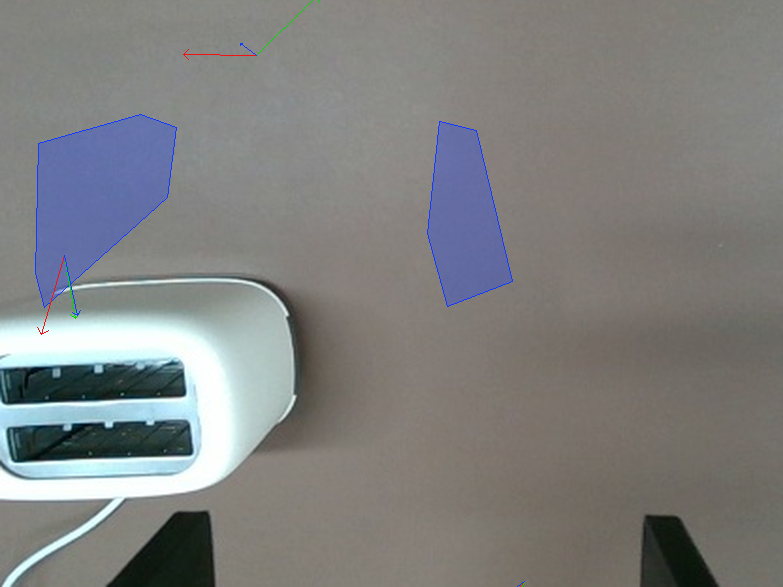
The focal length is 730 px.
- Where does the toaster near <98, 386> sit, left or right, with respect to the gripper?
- left
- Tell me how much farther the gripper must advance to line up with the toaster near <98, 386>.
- about 35.3 centimetres
